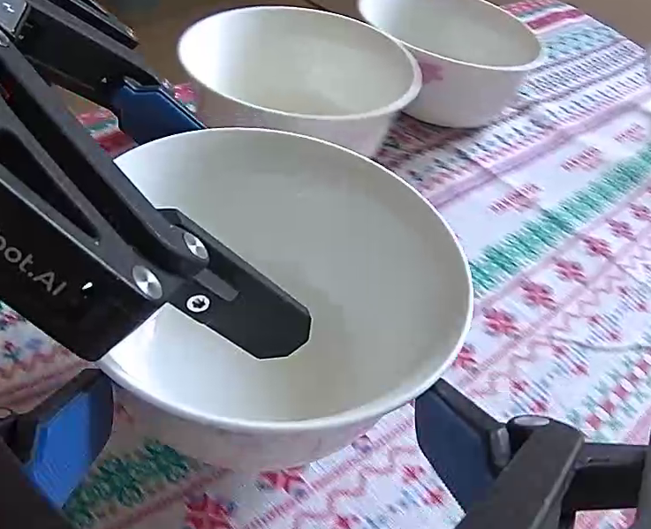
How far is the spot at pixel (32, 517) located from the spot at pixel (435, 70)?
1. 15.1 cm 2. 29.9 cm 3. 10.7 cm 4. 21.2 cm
2

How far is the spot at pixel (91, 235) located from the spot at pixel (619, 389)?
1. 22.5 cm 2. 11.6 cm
1

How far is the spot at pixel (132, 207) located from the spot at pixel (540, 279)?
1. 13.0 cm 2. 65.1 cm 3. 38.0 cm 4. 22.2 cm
4

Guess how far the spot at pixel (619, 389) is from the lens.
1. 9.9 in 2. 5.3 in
1

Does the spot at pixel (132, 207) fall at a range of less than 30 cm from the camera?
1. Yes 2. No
1

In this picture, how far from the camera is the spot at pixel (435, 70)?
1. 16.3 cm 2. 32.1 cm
2

